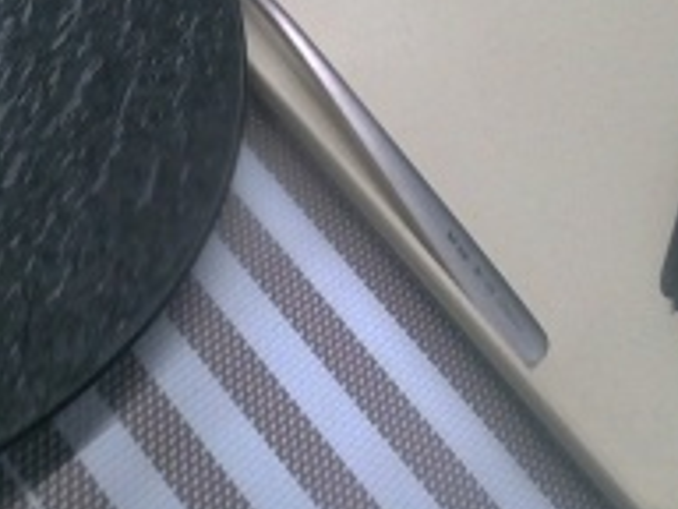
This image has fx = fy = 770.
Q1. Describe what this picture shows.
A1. A dark, textured round object sits on a striped mat, with a silver metal utensil handle lying by the mat's edge on a pale surface.

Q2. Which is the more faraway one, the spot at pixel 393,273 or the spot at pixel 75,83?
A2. spot at pixel 393,273

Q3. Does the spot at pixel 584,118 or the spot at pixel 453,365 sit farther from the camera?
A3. spot at pixel 584,118

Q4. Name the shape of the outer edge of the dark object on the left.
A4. Round, curved

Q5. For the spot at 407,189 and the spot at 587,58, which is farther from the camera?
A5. spot at 587,58

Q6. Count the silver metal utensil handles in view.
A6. One

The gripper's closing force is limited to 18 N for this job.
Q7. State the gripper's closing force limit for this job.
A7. The closing force limit is 18 N.

